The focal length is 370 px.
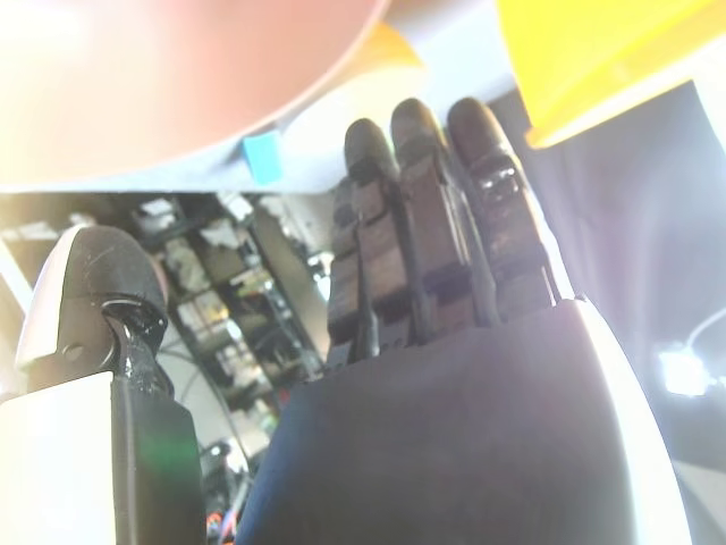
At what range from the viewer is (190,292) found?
261.4 centimetres

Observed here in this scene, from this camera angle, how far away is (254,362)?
8.605 feet

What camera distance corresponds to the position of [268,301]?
2.533 metres

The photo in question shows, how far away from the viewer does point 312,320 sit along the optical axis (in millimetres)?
2427

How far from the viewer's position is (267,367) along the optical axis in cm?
261.5

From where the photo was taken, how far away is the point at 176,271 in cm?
261.3

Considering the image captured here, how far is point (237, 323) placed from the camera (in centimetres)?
259.0
